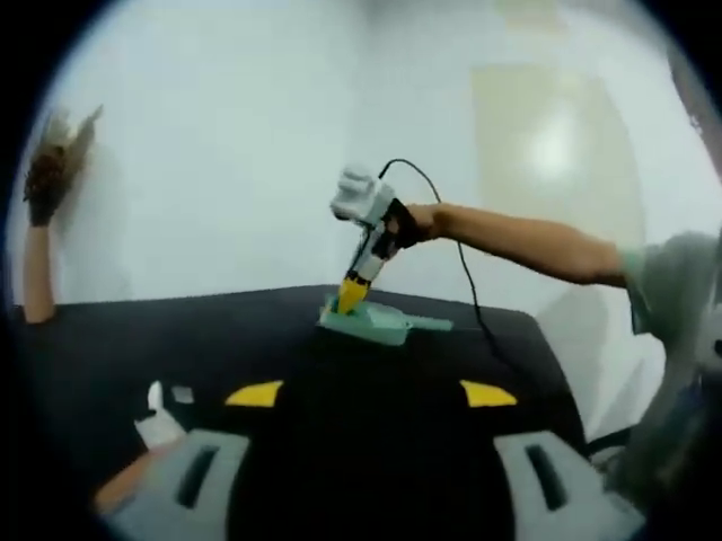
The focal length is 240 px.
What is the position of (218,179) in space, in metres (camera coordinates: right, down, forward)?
(-0.377, -0.230, 0.461)

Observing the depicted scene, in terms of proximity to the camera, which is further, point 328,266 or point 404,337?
point 328,266

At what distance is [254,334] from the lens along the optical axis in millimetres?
291

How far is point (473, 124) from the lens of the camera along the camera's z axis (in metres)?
0.64

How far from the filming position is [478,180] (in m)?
0.65

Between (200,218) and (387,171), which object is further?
(387,171)

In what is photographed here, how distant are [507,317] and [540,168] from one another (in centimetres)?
47.7

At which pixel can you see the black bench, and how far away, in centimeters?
[226,337], 26.0 centimeters

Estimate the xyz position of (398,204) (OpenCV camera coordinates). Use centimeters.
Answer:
(3.3, -8.6, 28.5)

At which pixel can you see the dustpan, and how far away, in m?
(378, 326), 0.320 m

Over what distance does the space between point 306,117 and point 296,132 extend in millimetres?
80

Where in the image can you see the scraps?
(164, 411)

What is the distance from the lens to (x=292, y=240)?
2.329ft

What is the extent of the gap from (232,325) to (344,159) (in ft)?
2.55

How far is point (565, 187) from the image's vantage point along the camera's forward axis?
51.4 cm

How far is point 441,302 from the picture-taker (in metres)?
0.68

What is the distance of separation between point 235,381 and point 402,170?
78.6 centimetres

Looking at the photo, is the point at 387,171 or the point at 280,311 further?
the point at 387,171

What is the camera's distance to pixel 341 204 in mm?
278

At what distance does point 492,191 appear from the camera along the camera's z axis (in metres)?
0.64
